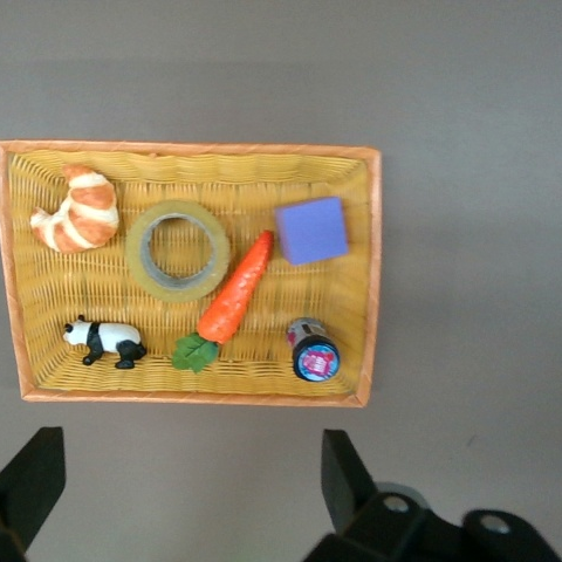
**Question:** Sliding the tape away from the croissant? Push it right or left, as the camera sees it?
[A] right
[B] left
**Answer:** [A] right

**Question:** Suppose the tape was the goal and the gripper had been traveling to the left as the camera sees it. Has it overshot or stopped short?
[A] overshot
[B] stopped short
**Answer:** [B] stopped short

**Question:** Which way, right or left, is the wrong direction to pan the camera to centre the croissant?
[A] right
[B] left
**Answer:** [A] right

